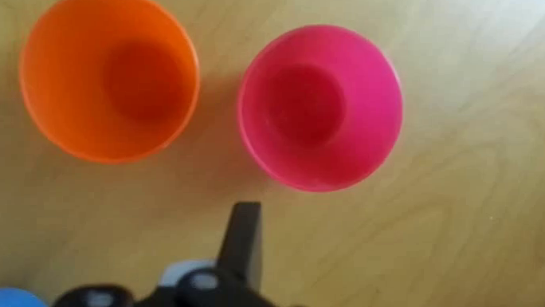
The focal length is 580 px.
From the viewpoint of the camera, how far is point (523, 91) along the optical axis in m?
0.354

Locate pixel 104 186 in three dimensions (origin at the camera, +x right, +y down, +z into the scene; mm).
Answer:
(-99, 19, 353)

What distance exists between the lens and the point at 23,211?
35.3 centimetres

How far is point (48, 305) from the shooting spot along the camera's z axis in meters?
0.359

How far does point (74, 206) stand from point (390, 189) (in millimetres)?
190

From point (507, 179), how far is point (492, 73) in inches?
2.64

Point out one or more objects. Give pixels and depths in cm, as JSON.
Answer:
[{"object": "pink cup", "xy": [320, 108], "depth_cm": 34.2}, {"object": "wooden table", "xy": [512, 136], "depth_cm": 35.7}, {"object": "orange cup", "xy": [110, 77], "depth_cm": 34.1}]

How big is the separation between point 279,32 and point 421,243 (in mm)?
158

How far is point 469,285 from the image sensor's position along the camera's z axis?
1.208ft

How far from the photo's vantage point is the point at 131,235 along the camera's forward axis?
357mm

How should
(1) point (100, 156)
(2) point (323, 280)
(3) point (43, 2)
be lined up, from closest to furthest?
(1) point (100, 156) < (3) point (43, 2) < (2) point (323, 280)

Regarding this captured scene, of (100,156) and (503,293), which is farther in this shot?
(503,293)

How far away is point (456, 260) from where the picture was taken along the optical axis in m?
0.366

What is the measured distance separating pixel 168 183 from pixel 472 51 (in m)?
0.201

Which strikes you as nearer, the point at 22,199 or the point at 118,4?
the point at 118,4

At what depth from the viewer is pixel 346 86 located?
335 mm

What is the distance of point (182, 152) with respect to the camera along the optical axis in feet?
1.155

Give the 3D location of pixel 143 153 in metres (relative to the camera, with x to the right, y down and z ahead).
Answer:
(-0.058, 0.000, 0.267)
